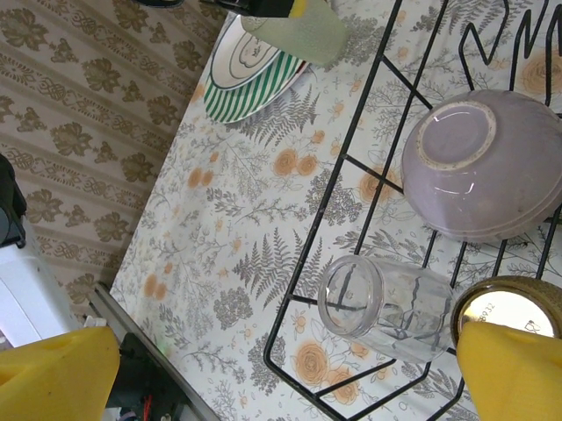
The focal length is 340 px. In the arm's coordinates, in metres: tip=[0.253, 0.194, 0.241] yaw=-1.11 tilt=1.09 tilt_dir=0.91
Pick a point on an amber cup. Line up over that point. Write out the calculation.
Amber cup: pixel (501, 304)
Going straight down, the gripper lands at: (487, 367)
Offset right in the picture ≈ 0.035 m
Offset up in the picture ≈ 0.024 m
Picture right, in the arm's axes = (cos(yaw), sin(yaw)) = (cos(-1.11), sin(-1.11)) = (0.445, -0.896)
Picture up, in the arm's axes = (-sin(yaw), cos(yaw)) = (0.896, 0.445)
Move = offset right × picture right + offset up × picture up = 0.035 × (0.445, -0.896) + 0.024 × (0.896, 0.445) = (0.037, -0.021) m
Target = tip + move = (0.253, 0.194) + (0.037, -0.021) = (0.290, 0.173) m
Distance to move = √(0.037² + (-0.021)²) = 0.043 m
Already lined up (within 0.02 m)? 0.043 ≥ 0.02, so no
